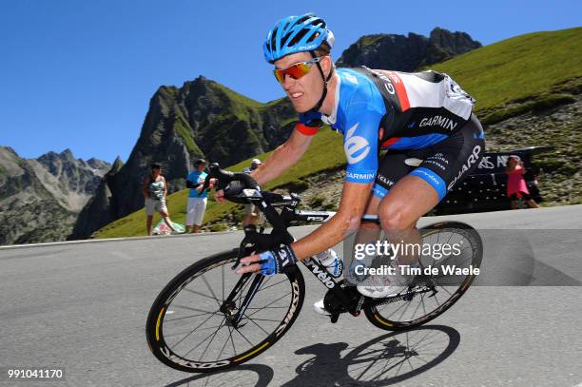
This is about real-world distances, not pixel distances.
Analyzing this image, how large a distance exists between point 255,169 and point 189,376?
1.58 metres

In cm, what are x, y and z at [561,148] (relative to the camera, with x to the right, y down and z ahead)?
(1521, -251, 2527)

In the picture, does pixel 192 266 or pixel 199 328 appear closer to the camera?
pixel 192 266

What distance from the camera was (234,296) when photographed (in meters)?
3.07

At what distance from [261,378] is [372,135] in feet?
5.52

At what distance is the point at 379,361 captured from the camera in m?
3.03

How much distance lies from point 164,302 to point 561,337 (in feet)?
9.08

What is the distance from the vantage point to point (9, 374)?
3000 millimetres

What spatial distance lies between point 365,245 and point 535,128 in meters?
36.8

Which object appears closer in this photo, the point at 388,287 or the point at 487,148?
the point at 388,287

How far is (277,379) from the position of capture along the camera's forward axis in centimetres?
284

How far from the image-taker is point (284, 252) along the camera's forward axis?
8.83 feet

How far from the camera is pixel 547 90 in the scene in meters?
46.1

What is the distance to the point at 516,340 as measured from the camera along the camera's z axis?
3.19 m

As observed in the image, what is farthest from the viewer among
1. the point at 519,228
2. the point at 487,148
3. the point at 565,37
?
the point at 565,37

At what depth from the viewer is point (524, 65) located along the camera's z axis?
67625mm

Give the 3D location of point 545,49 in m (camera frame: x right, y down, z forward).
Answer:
(40.86, -23.06, 72.19)

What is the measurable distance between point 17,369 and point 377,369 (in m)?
2.43

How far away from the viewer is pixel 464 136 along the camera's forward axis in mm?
3490

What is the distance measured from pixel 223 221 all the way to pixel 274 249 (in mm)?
36560

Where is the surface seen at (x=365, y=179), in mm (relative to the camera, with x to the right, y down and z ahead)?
(434, -83, 2611)

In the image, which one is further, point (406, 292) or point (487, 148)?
point (487, 148)

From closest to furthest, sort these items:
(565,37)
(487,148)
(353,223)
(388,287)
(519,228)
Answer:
(353,223)
(388,287)
(519,228)
(487,148)
(565,37)
